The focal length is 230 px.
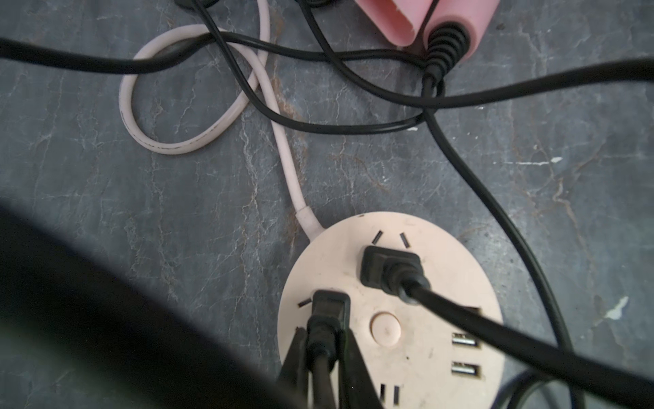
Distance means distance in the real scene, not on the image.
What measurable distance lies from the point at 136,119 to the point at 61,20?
0.12 meters

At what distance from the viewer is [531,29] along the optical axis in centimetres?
15.3

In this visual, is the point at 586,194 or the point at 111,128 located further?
the point at 111,128

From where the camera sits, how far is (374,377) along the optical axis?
110mm

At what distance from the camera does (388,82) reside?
0.517 feet

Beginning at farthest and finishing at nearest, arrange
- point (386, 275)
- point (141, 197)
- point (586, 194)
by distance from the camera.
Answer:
point (141, 197), point (586, 194), point (386, 275)

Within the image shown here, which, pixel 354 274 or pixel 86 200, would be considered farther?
pixel 86 200

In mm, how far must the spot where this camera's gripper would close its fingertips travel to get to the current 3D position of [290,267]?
59

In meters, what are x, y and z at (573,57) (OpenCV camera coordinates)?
(0.161, -0.091, 0.148)

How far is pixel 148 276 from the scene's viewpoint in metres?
0.16

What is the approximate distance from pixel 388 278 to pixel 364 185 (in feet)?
0.24

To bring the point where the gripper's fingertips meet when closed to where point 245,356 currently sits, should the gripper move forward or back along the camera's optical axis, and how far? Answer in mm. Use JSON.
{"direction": "forward", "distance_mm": 48}

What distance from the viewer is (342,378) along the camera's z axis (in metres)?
0.07

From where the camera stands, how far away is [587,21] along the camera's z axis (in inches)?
5.91

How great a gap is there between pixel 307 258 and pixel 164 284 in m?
0.11

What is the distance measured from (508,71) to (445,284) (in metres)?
0.14

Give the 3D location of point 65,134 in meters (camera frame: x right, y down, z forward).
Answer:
(-0.200, -0.052, 0.177)

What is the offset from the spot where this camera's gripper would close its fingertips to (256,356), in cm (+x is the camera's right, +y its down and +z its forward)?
(-4.3, 3.7, 4.8)

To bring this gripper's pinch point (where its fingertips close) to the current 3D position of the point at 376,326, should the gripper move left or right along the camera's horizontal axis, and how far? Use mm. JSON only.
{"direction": "right", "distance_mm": 25}

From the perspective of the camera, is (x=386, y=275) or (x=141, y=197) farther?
(x=141, y=197)

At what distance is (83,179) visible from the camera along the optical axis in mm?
170

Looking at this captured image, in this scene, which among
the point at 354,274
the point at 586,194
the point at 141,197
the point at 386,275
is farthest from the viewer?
the point at 141,197

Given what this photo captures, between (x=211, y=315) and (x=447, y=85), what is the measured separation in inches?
8.31

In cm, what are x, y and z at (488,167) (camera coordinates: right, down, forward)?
(10.3, -2.3, 14.5)

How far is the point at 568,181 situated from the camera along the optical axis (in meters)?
0.14

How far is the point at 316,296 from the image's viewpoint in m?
0.11

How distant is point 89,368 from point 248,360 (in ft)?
0.33
